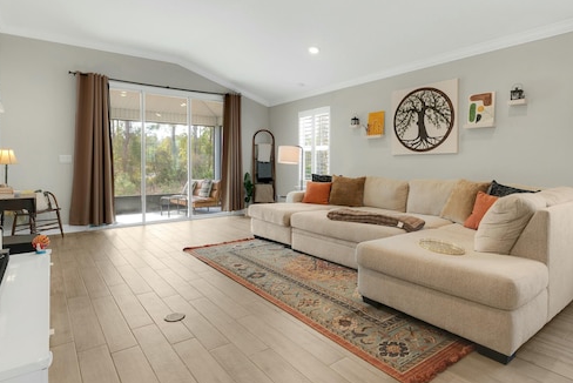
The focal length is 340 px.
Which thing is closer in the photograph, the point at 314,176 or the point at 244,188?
the point at 314,176

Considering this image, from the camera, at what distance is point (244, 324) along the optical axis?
2251mm

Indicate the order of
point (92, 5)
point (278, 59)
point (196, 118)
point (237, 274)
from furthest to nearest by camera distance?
point (196, 118), point (278, 59), point (92, 5), point (237, 274)

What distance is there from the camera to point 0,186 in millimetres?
3992

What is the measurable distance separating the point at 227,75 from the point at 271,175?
2174mm

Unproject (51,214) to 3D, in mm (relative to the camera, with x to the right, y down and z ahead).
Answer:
(-3556, 342, 4951)

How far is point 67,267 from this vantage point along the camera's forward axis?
3358mm

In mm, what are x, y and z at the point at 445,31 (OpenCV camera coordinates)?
(1714, -1736, 3651)

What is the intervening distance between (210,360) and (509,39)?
4.10 metres

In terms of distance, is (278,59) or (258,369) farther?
(278,59)

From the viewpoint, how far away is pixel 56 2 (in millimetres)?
3872

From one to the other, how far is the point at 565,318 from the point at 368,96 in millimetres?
3548

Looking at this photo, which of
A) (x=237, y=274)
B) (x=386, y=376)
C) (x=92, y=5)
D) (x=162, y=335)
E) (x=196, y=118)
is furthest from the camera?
(x=196, y=118)

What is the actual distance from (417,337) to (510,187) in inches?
79.3

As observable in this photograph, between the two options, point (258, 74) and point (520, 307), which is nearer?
point (520, 307)

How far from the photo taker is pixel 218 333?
2131 millimetres

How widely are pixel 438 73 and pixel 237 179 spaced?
13.1ft

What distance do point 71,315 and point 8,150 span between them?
2894mm

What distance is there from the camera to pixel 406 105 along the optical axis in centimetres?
453

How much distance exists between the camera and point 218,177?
6.72 meters

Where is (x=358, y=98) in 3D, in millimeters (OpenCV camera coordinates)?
(1105, -1445, 5189)

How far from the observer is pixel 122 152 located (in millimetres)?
5474

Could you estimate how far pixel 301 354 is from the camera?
6.31 ft
